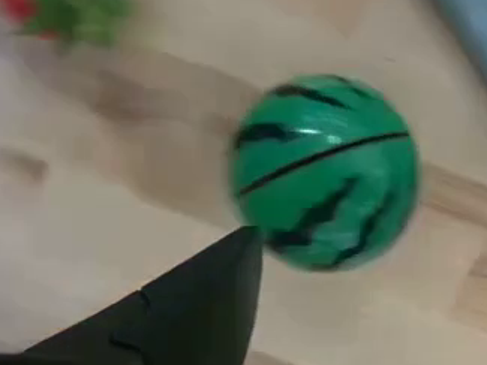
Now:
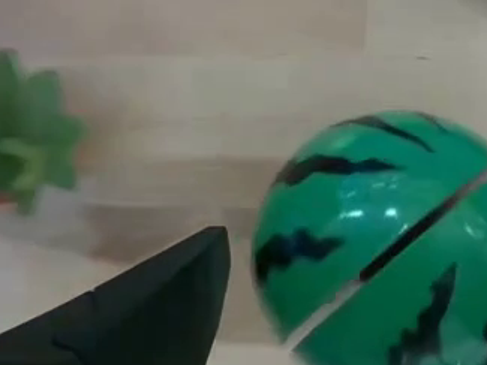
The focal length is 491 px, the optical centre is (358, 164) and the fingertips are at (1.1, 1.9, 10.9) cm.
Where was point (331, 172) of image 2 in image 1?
[307, 97]
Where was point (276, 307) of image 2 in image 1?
[243, 164]
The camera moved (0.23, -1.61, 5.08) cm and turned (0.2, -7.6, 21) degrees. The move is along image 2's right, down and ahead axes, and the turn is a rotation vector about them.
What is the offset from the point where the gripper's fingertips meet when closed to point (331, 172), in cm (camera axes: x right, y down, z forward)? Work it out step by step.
Same point in image 1: (307, 97)
Lens distortion: small
Corrected for the turn = (307, 97) rotated by (-0.2, 7.6, -21) degrees = (351, 110)
Parallax in y = 110 - 172 = -62 px
Pixels from centre = 110 - 164 = -54 px
Depth = (focal length * move down - pixels from centre * move ahead) / parallax = (491 * (-1.61) - (-54) * 5.08) / (-62) = (-790.51 - (-274.32)) / (-62) = -516.19 / (-62) = 8.3 cm
Right of the camera = (x - centre x) * depth / focal length = (331 - 358) * 8.3 / 491 = -0.5 cm
Down from the camera = (y - centre y) * depth / focal length = (172 - 164) * 8.3 / 491 = 0.1 cm
Offset = (right, down, depth) - fingertips = (-0.5, 0.1, 8.3) - (1.1, 1.9, 10.9) = (-1.6, -1.8, -2.6) cm
Between the fingers? no
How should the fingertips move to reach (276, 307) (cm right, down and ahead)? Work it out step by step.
Same point in image 1: (243, 164)
Lens distortion: small
Corrected for the turn = (243, 164) rotated by (-0.2, 7.6, -21) degrees = (316, 194)
Parallax in y = 194 - 307 = -113 px
Pixels from centre = 194 - 164 = 30 px
Depth = (focal length * move down - pixels from centre * move ahead) / parallax = (491 * (-1.61) - 30 * 5.08) / (-113) = (-790.51 - 152.4) / (-113) = -942.91 / (-113) = 8.3 cm
Right of the camera = (x - centre x) * depth / focal length = (276 - 358) * 8.3 / 491 = -1.4 cm
Down from the camera = (y - centre y) * depth / focal length = (307 - 164) * 8.3 / 491 = 2.4 cm
Offset = (right, down, depth) - fingertips = (-1.4, 2.4, 8.3) - (1.1, 1.9, 10.9) = (-2.5, 0.5, -2.6) cm
Between the fingers? maybe
